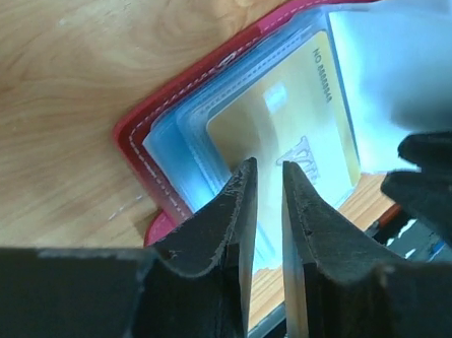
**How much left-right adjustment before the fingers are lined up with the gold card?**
0.004 m right

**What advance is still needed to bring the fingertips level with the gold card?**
approx. 0.015 m

